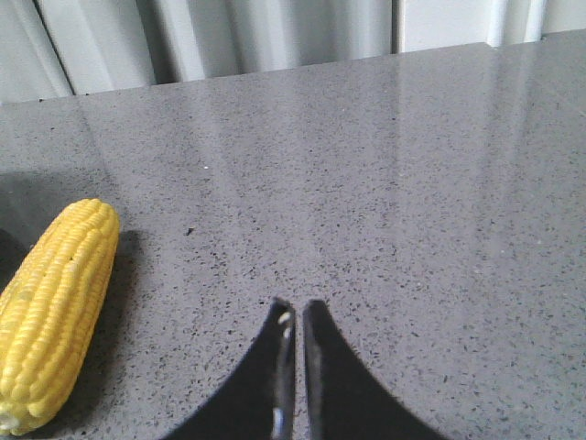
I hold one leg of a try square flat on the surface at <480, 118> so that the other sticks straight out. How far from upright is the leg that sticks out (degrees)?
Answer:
0
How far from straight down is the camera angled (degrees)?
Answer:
54
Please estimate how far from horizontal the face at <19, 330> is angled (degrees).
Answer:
9
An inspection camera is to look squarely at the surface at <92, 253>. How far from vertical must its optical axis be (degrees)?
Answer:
60
